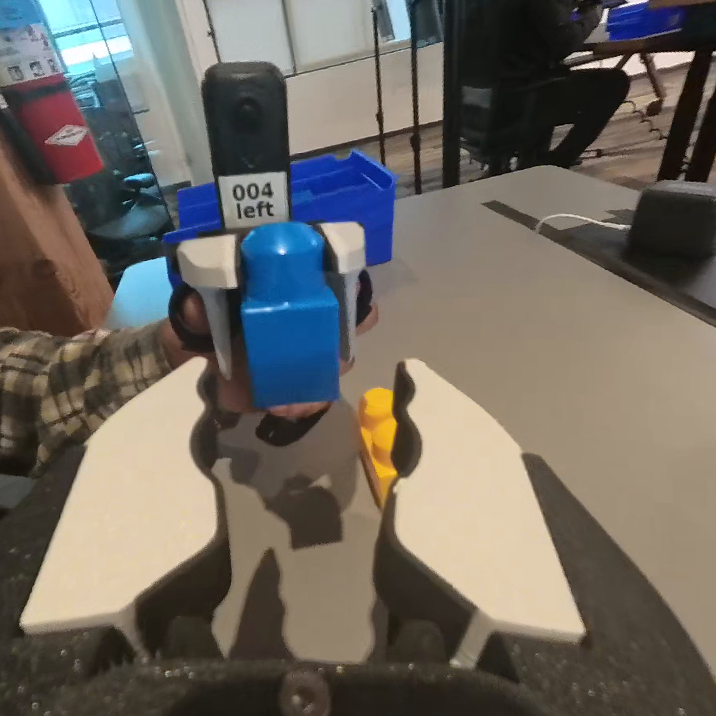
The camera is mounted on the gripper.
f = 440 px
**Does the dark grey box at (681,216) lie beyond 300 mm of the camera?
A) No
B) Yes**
B)

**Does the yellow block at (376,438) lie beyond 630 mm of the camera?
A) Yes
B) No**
B)

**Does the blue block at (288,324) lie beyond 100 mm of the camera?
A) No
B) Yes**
B)

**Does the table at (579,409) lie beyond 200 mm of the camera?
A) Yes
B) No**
A)

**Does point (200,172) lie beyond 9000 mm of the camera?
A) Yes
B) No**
B)

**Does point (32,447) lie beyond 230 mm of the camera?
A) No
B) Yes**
B)

